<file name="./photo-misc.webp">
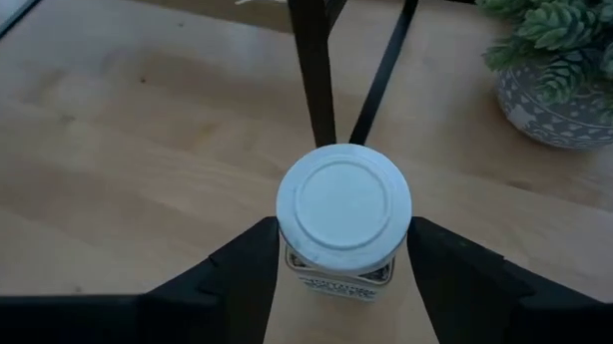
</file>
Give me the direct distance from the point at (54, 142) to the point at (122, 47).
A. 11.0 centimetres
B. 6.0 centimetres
A.
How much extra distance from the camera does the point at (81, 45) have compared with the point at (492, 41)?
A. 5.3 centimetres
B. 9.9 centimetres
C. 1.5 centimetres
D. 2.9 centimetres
A.
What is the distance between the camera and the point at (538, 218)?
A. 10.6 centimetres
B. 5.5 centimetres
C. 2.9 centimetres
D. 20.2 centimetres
D.
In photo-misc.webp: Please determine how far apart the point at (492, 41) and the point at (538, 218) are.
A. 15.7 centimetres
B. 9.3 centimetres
A.
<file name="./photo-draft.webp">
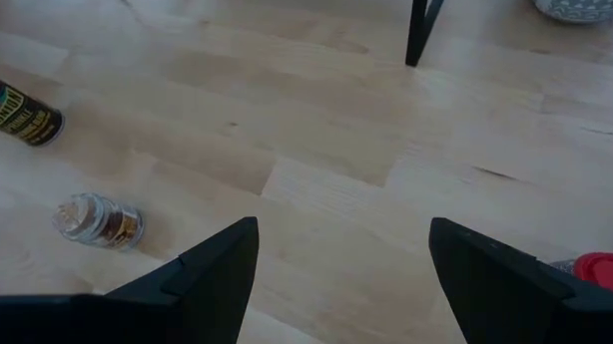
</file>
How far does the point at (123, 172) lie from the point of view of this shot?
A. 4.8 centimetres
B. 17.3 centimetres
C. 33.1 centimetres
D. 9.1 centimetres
C.
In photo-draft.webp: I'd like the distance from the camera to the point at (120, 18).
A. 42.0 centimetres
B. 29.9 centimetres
A.
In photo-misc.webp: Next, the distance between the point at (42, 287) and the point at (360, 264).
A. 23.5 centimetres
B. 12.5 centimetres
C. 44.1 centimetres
A.
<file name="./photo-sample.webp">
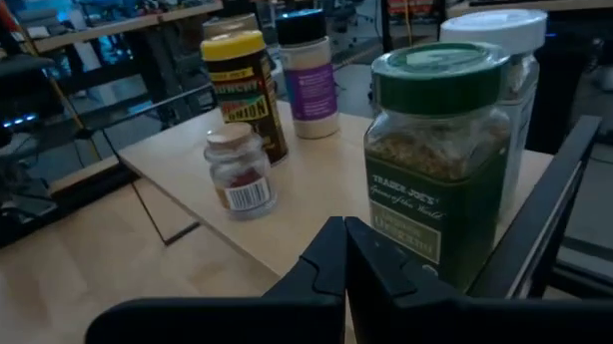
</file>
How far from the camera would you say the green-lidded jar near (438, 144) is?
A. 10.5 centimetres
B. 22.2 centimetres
A.
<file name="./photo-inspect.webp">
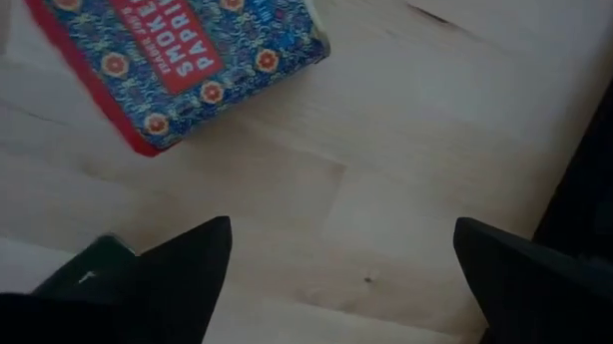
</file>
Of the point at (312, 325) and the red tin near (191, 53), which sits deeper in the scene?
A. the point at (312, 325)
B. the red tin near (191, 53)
A.
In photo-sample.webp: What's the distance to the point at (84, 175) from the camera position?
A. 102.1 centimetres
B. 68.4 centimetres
B.
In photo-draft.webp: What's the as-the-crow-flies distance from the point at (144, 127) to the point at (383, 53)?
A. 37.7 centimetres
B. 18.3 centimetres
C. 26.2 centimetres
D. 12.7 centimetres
C.
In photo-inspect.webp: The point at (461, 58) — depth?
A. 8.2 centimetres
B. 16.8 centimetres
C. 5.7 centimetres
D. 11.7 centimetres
B.
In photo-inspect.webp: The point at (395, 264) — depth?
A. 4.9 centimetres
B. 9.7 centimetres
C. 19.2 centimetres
C.
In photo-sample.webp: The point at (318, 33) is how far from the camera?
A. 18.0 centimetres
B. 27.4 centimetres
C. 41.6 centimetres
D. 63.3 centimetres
B.
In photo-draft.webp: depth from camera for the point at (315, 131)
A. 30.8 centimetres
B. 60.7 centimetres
A.
